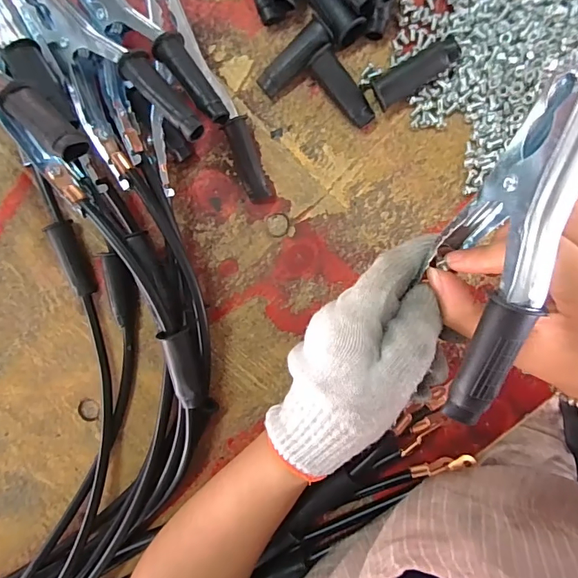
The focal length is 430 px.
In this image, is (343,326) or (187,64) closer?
(343,326)

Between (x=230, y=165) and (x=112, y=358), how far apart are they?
19.0 cm

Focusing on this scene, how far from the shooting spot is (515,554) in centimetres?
22.4

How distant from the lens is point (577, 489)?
12.33 inches

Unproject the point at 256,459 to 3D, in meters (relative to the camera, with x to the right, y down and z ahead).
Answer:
(-0.021, 0.107, 0.265)

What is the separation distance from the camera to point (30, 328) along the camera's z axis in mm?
361

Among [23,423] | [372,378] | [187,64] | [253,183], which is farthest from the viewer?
[23,423]

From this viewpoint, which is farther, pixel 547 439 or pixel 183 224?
pixel 547 439

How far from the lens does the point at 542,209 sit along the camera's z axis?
0.569ft

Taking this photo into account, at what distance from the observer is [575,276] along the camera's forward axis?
19.0 cm

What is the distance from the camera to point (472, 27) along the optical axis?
0.33 metres

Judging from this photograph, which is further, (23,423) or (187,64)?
(23,423)

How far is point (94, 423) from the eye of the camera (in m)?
0.37

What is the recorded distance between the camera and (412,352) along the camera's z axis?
222mm

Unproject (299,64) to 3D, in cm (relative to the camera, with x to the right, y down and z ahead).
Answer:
(0.7, -16.4, 32.5)

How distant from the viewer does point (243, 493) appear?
0.26 meters

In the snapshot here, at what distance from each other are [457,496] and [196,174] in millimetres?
295

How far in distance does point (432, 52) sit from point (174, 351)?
0.911ft

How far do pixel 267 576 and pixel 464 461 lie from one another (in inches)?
7.09

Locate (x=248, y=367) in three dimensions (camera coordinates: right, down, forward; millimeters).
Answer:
(-35, 67, 360)

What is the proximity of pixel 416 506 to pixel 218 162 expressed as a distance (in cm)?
27.8

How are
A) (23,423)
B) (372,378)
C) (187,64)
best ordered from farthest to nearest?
1. (23,423)
2. (187,64)
3. (372,378)

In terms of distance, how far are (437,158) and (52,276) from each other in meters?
0.33
